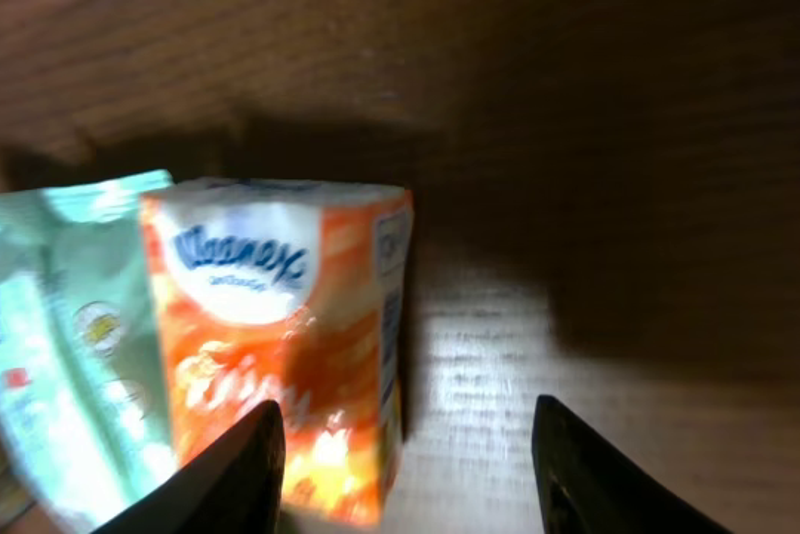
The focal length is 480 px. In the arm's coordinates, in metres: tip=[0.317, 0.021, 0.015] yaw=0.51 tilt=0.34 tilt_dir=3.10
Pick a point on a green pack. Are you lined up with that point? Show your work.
Green pack: at (37, 249)
Spot straight below the gripper: (433, 374)
Error right in the picture ≈ -0.096 m
Error up in the picture ≈ 0.032 m
Picture right, in the arm's axes = (cos(yaw), sin(yaw)) = (cos(0.51), sin(0.51)) = (0.873, 0.488)
Picture up, in the arm's axes = (-sin(yaw), cos(yaw)) = (-0.488, 0.873)
Move = error right * picture right + error up * picture up = -0.096 * (0.873, 0.488) + 0.032 * (-0.488, 0.873) = (-0.099, -0.019) m
New position = tip + move = (0.317, 0.021) + (-0.099, -0.019) = (0.218, 0.002) m
Length of the move = sqrt((-0.099)^2 + (-0.019)^2) = 0.101 m
Lined up (within 0.02 m)? 0.101 >= 0.02, so no
